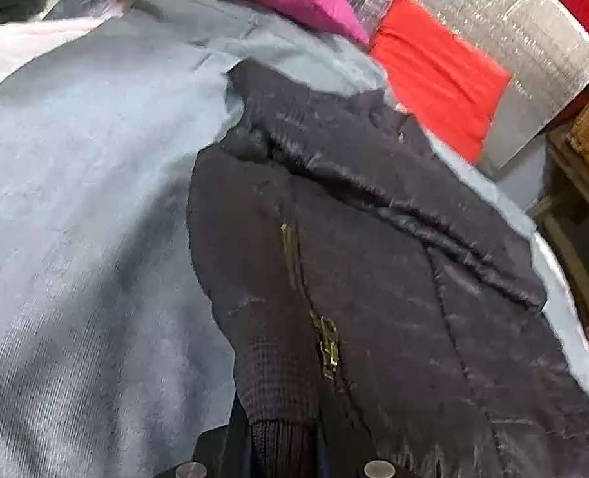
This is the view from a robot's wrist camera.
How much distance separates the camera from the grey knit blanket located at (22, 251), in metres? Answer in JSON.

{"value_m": 0.191}

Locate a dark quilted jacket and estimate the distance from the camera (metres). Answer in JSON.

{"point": [395, 303], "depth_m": 0.297}

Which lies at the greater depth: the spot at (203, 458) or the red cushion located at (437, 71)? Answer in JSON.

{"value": "red cushion located at (437, 71)"}

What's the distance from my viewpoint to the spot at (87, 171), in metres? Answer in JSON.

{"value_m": 0.256}

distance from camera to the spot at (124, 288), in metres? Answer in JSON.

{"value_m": 0.213}

